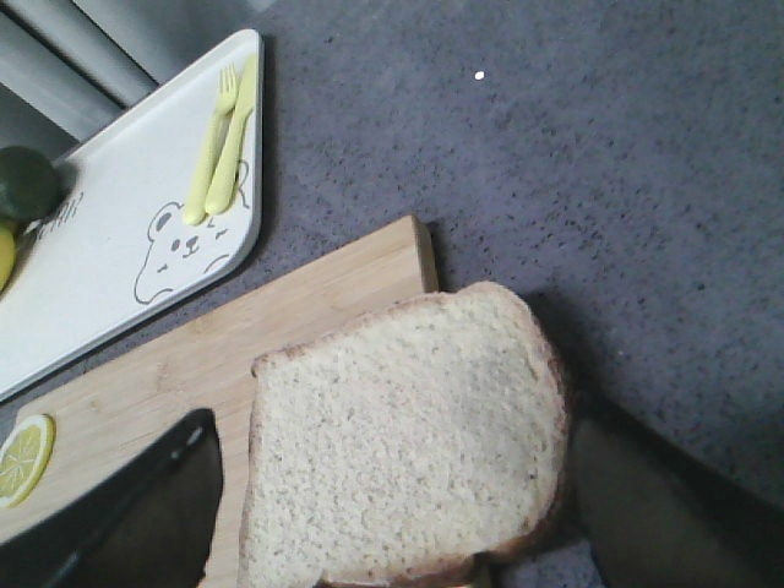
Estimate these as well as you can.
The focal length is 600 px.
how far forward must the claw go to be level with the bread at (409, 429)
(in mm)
90 mm
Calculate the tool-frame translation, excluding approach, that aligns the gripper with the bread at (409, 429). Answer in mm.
Right: 4 mm, down: 58 mm
